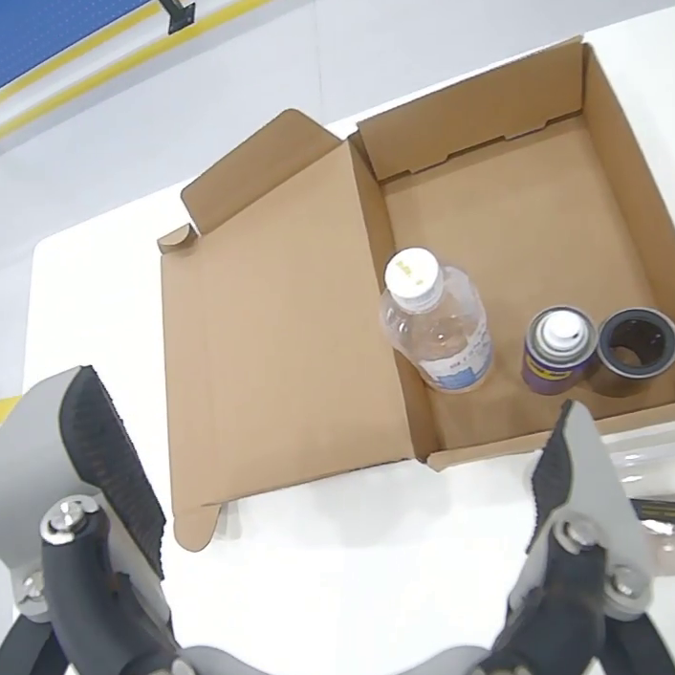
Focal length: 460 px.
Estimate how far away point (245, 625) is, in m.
0.434
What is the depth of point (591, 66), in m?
0.375
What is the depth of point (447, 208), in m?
0.449
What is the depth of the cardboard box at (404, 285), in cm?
43.1
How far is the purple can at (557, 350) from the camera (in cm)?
28.8
